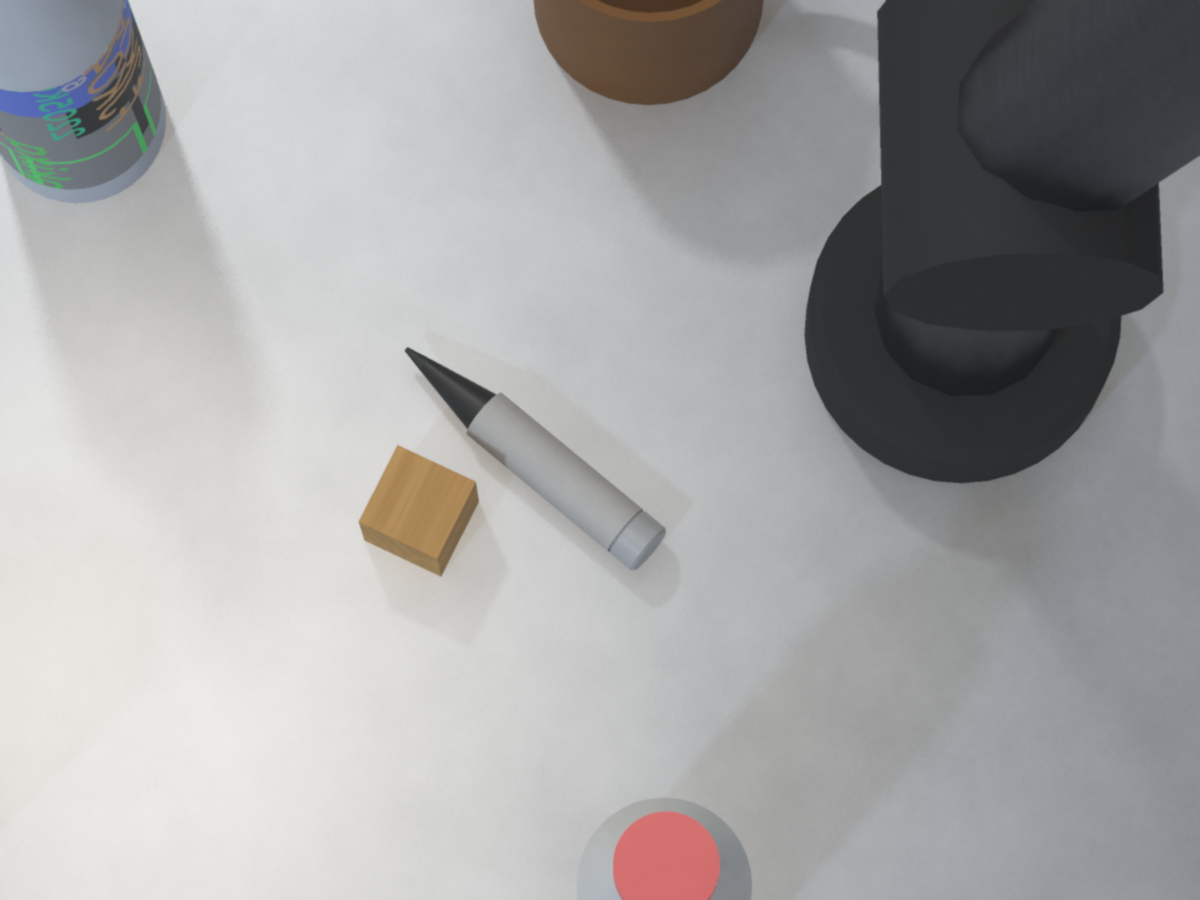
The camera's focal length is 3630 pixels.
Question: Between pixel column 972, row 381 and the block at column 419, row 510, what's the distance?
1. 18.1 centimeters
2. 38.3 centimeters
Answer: 1

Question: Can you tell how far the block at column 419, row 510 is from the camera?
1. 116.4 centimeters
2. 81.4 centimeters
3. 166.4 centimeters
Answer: 1

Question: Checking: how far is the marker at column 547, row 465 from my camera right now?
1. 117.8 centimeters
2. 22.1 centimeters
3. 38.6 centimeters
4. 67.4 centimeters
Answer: 1

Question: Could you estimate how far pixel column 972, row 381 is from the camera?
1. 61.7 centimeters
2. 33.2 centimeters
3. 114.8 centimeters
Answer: 3

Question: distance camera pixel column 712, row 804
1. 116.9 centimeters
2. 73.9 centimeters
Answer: 1

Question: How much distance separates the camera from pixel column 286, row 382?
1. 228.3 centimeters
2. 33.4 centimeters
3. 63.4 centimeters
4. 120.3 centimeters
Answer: 4

